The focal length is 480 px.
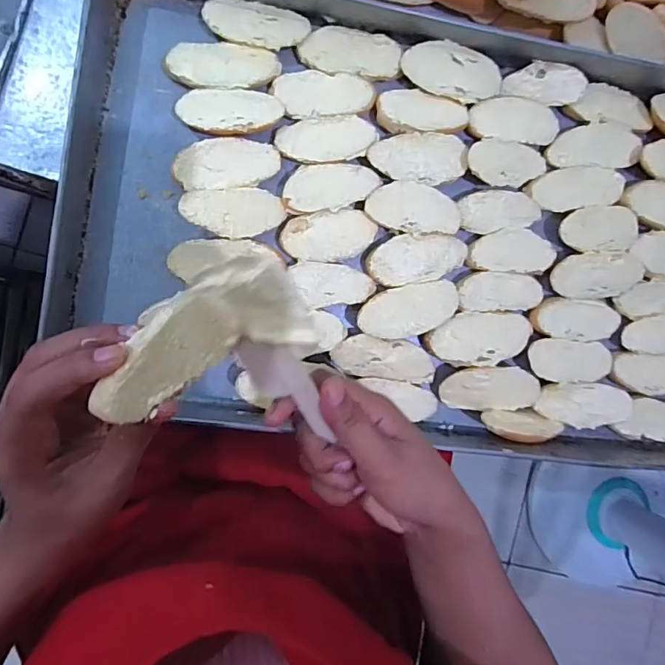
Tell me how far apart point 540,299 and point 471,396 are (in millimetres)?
113

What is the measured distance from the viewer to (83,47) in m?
0.33

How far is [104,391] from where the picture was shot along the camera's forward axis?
0.702 feet

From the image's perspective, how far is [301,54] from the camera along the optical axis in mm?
397

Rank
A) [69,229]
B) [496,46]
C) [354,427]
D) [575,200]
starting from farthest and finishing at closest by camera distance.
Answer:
[575,200] > [496,46] > [69,229] > [354,427]

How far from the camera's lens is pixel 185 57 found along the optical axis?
377mm

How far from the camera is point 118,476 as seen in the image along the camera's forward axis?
0.824 ft

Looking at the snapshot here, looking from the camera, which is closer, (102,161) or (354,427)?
(354,427)

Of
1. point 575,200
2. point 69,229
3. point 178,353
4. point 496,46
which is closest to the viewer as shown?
point 178,353

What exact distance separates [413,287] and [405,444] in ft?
0.54

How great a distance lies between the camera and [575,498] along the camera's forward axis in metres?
1.18

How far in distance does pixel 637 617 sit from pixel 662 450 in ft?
3.39

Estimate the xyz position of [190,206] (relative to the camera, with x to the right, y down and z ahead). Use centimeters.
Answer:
(-11.6, -10.6, 38.2)

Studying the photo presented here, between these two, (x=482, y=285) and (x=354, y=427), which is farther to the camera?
(x=482, y=285)

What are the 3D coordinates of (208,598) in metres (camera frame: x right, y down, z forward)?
(-0.057, 0.119, 0.243)

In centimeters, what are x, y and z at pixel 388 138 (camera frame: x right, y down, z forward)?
(5.0, -17.6, 41.1)

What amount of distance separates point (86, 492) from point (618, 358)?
0.46 meters

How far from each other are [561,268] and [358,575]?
32.5 cm

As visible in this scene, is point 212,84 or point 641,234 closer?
point 212,84

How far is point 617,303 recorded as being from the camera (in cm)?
48.2

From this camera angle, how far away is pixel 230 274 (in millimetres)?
232

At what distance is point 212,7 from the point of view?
1.231ft

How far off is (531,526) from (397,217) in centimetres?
104.0
